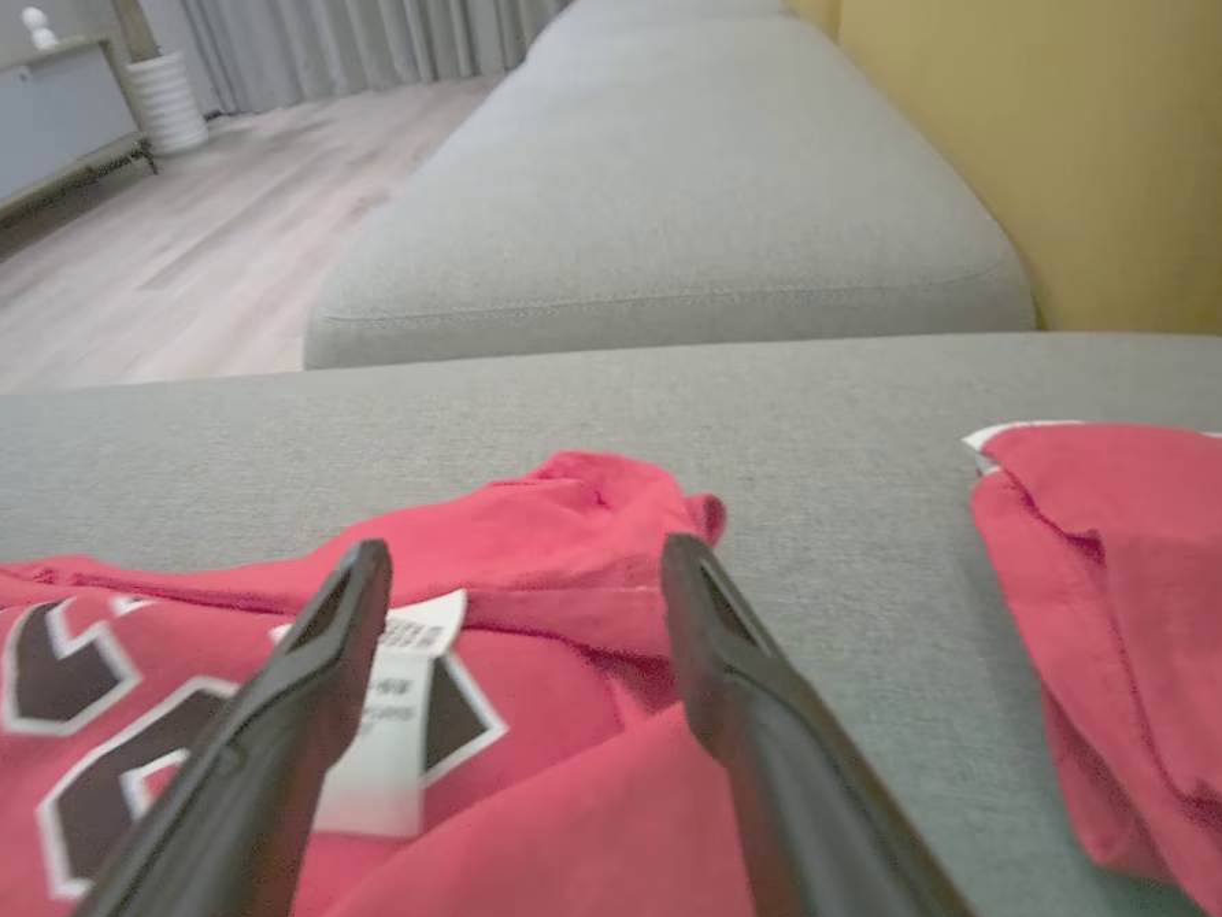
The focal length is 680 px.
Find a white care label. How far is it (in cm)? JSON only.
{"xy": [371, 794], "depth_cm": 11.2}
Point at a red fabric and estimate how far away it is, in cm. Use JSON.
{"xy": [1188, 547], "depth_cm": 14.3}
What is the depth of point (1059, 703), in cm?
14.8
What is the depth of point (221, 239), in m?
1.827
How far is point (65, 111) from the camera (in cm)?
220.6
